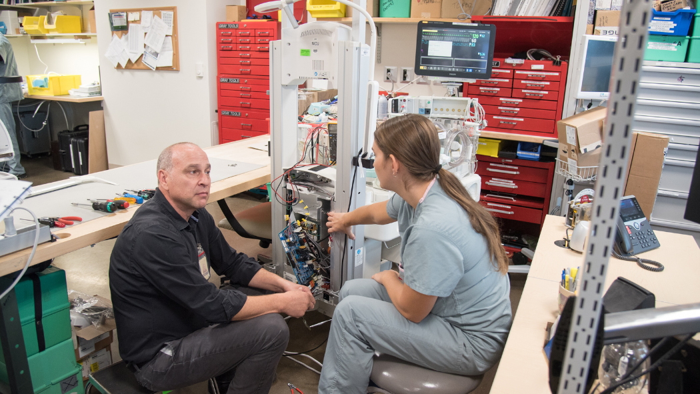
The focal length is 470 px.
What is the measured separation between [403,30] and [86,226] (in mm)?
3050

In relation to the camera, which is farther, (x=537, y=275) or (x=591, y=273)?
(x=537, y=275)

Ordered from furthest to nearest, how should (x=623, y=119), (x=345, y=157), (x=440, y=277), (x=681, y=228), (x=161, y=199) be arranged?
1. (x=681, y=228)
2. (x=345, y=157)
3. (x=161, y=199)
4. (x=440, y=277)
5. (x=623, y=119)

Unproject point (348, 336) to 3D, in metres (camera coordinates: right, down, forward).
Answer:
(0.00, 0.41, 1.39)

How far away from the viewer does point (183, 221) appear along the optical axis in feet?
5.16

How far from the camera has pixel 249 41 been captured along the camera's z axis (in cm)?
413

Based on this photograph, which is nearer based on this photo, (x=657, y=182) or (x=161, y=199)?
(x=161, y=199)

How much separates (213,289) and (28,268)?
0.62 meters

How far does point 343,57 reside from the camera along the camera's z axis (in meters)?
1.74

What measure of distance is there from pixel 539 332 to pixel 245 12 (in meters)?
4.06

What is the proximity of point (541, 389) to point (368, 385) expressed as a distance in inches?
22.2

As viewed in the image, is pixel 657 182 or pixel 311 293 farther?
pixel 657 182

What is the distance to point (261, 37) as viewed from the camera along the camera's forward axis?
4066 millimetres

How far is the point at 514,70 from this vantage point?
120 inches

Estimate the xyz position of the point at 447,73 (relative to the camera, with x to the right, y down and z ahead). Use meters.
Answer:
(0.58, -0.73, 2.76)

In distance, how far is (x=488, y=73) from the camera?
277 centimetres

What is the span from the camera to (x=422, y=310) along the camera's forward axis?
1.29m

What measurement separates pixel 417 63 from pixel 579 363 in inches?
101

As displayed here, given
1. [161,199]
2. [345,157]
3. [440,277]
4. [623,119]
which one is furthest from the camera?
[345,157]

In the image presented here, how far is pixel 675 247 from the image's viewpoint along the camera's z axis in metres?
1.81

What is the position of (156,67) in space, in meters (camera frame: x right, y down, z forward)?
(-2.00, -1.35, 4.82)

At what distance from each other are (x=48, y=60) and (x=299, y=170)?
5.85m

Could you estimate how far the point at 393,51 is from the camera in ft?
13.2
